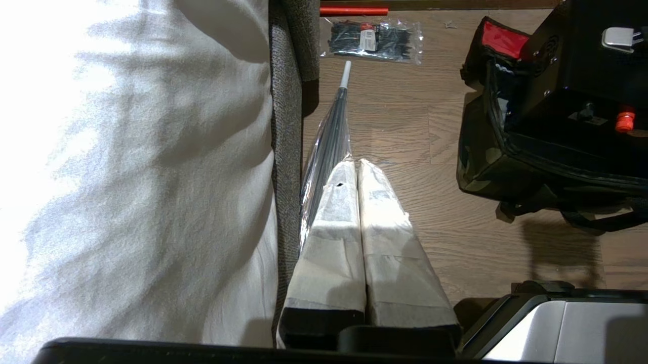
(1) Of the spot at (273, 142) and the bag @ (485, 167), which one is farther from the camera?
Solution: the bag @ (485, 167)
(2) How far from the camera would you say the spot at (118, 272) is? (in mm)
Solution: approx. 122 mm
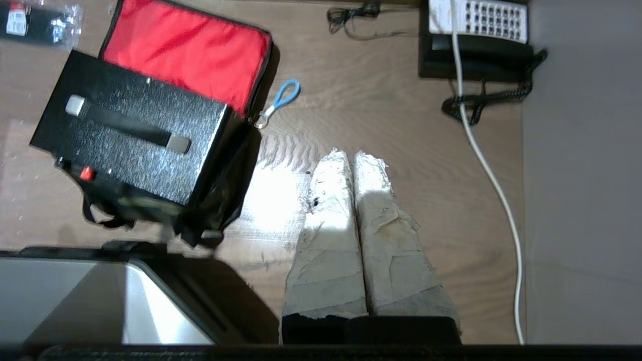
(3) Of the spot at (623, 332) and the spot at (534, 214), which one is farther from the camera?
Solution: the spot at (534, 214)
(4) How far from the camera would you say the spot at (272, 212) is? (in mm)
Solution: approx. 627 mm
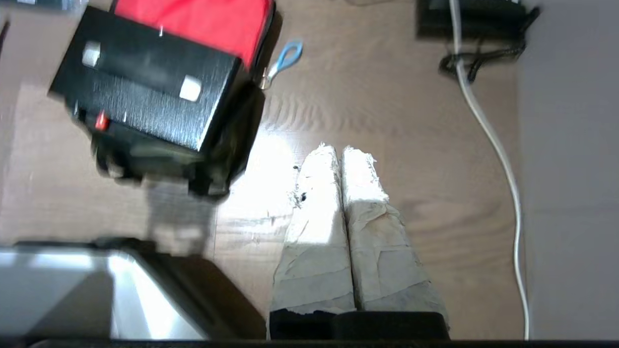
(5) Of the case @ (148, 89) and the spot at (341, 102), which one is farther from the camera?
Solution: the spot at (341, 102)
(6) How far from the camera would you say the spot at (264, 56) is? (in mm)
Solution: approx. 680 mm
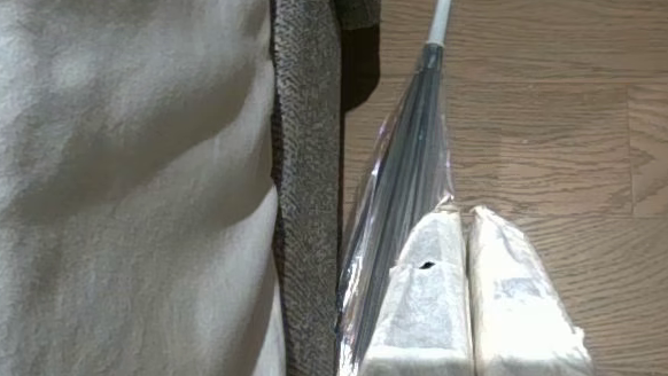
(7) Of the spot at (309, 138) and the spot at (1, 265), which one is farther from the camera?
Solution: the spot at (309, 138)
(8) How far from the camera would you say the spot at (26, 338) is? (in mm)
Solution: approx. 150 mm
